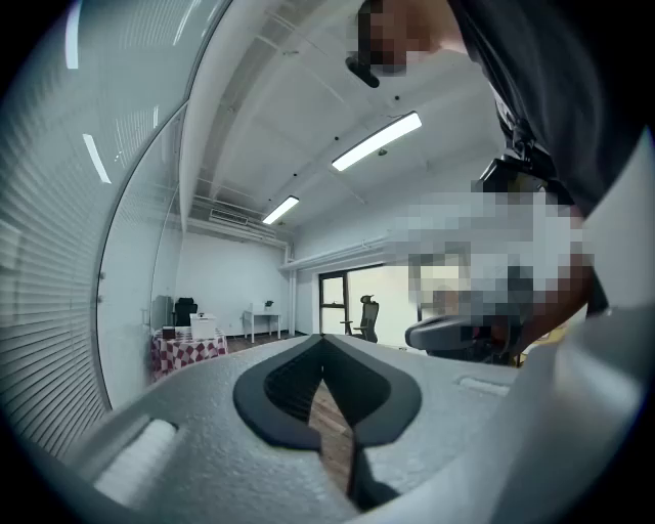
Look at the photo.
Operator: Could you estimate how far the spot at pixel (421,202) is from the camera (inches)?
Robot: The camera is 94.0 inches from the spot at pixel (421,202).
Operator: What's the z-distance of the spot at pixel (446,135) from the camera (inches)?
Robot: 66.8 inches.
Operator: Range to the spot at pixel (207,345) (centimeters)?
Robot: Somewhere near 115.6 centimeters.
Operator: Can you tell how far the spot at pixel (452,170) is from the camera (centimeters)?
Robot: Approximately 201.6 centimeters.
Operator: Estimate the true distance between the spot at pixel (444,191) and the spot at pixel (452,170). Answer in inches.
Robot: It's about 18.2 inches.
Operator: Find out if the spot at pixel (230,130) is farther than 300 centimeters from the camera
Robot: no
